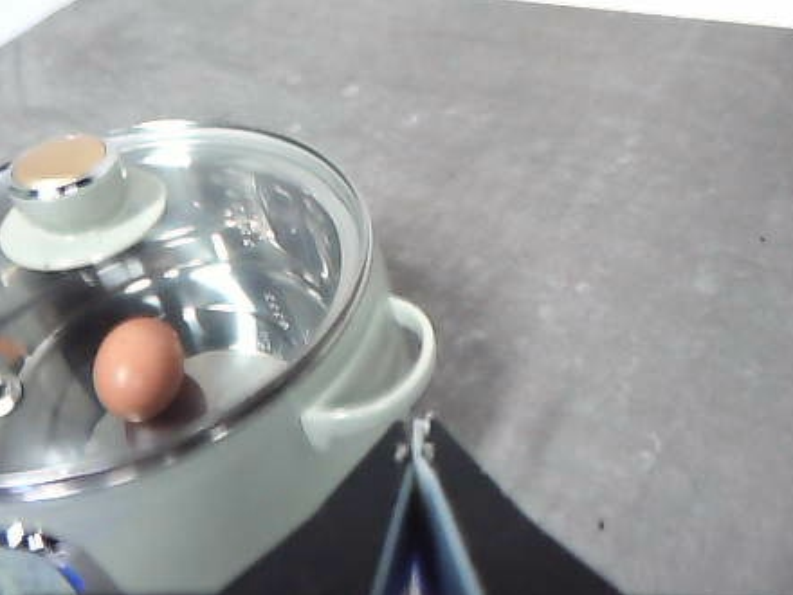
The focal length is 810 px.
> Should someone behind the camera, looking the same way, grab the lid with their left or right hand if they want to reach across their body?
right
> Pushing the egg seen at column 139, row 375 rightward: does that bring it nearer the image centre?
yes
